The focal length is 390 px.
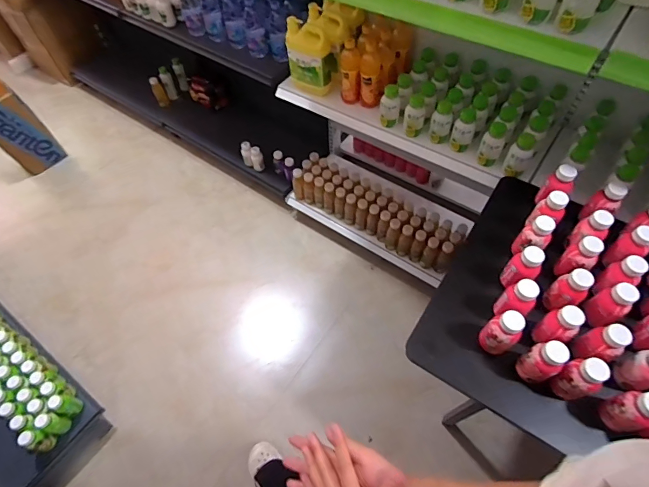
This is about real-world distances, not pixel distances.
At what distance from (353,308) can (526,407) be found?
101.3 cm

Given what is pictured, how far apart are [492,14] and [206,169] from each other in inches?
65.29

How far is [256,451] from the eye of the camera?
4.452 feet

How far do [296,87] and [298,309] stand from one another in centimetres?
94.2

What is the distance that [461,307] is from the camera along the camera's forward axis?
855 millimetres

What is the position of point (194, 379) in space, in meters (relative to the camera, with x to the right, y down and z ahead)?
(-0.530, 0.556, 1.593)

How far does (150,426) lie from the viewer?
1.49 metres

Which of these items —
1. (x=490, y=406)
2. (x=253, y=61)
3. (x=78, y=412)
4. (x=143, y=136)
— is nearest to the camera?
(x=490, y=406)

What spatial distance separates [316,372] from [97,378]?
893 millimetres

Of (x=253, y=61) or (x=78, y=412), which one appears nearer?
(x=78, y=412)

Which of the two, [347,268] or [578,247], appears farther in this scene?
[347,268]

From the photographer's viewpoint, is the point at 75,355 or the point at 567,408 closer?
the point at 567,408

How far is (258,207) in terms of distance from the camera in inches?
78.12

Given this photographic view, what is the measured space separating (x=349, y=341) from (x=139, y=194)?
1268mm

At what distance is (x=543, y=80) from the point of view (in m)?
1.19

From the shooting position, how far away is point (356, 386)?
1.65 metres

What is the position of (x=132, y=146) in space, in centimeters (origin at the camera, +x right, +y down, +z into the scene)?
(-112.0, -56.7, 227.2)

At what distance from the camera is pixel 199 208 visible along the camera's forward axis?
1.95m

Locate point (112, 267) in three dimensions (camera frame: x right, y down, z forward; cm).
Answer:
(-97.6, 11.0, 179.3)

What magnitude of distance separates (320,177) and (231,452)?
1.16 meters

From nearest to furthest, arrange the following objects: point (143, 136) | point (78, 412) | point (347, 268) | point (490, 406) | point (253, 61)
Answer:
point (490, 406) → point (78, 412) → point (253, 61) → point (347, 268) → point (143, 136)

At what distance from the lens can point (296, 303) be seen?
179.1 cm

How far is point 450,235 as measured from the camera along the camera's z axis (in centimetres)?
156.9
